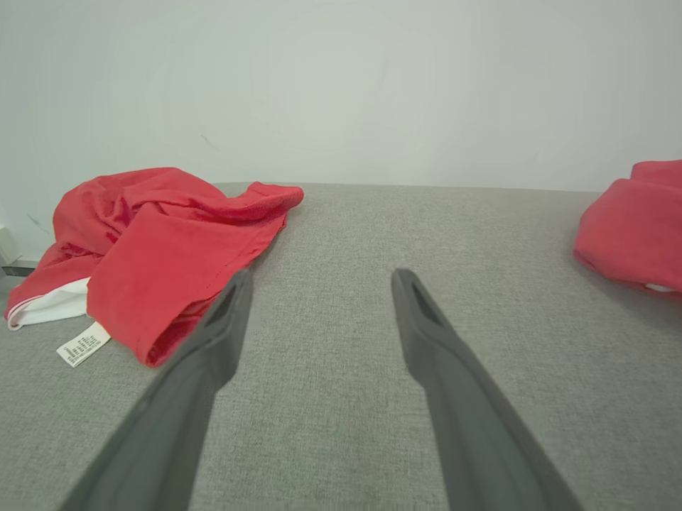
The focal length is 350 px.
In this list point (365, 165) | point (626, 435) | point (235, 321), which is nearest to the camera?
point (235, 321)

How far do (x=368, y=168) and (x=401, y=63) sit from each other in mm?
173

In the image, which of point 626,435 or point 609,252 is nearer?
point 626,435

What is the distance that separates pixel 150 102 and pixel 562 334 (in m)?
0.703

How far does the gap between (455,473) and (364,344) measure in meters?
0.167

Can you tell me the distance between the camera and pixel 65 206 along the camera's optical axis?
0.311 m

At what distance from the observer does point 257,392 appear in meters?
0.206

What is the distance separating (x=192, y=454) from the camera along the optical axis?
64 mm

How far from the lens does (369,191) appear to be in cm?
44.7

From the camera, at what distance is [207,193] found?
368 millimetres

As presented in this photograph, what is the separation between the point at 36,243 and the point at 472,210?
96.8 centimetres

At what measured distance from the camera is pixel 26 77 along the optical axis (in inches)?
23.61

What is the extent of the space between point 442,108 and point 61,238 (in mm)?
565

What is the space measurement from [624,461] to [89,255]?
41.1 centimetres

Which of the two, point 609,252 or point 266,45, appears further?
point 266,45

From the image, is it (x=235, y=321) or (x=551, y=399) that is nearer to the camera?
(x=235, y=321)

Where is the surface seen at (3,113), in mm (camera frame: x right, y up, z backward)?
(-679, 288, -635)

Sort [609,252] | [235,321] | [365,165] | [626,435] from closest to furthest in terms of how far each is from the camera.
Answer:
[235,321] → [626,435] → [609,252] → [365,165]

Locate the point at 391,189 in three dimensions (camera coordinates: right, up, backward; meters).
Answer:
(0.064, 0.084, -0.455)

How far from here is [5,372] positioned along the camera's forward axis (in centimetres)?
22.0

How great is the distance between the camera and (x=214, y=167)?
0.661m

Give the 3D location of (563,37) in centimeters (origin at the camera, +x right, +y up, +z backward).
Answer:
(33.1, 32.4, -53.5)

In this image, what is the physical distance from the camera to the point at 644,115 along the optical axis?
0.578 m
